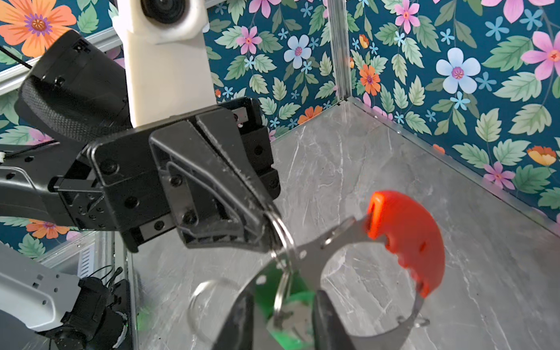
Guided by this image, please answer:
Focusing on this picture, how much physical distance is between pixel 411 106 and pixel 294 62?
0.34 metres

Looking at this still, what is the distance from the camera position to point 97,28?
0.52 meters

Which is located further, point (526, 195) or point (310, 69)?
point (310, 69)

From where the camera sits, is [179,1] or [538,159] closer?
[179,1]

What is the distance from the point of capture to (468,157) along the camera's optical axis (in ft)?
1.93

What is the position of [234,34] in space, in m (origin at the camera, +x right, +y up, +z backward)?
(-0.113, 0.330, -0.648)

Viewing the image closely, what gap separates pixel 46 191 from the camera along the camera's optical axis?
210 mm

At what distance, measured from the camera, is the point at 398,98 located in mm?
689

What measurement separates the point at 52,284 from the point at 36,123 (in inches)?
12.88

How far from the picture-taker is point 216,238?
14.0cm

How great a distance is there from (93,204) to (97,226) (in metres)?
0.02

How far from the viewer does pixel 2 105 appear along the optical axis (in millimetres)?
525

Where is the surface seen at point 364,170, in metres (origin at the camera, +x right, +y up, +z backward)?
(0.203, 0.014, -0.648)

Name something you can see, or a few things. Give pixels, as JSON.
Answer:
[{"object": "green key tag", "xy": [288, 334]}, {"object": "split ring", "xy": [284, 242]}, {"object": "keyring", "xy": [280, 289]}]

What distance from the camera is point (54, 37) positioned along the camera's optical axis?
50.1cm

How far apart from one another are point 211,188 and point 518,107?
0.56 metres

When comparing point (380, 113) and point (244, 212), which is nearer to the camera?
point (244, 212)

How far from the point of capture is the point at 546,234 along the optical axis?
0.46 meters
